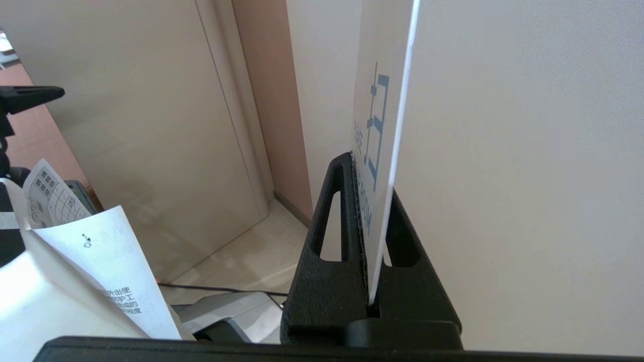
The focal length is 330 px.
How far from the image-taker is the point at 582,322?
0.43 meters

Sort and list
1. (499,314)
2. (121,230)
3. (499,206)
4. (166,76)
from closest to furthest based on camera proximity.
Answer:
(121,230)
(499,206)
(499,314)
(166,76)

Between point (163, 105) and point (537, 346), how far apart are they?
2.875 feet

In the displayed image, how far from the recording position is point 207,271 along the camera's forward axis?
1039mm

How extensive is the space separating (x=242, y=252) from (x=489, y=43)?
933mm

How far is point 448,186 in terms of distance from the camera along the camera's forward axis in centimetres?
47.1

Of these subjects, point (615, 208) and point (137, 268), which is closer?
point (137, 268)

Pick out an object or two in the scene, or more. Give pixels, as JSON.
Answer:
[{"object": "sign", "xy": [377, 125]}]

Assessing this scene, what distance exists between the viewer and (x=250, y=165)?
102.5 centimetres

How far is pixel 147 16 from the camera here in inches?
25.50

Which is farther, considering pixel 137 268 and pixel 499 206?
pixel 499 206

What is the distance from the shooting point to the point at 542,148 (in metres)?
0.34

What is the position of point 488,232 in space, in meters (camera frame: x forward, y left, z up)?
(0.464, -0.240, -0.069)

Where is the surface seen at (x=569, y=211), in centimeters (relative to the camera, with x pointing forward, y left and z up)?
(35.7, -27.8, -3.1)

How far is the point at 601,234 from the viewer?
345 mm

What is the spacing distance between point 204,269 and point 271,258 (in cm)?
22.5

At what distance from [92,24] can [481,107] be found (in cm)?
68.4

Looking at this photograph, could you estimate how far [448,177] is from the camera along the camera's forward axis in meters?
0.46
